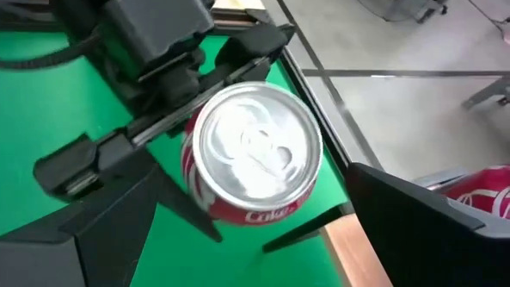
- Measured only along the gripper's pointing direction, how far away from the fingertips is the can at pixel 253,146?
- Around 0.011 m.
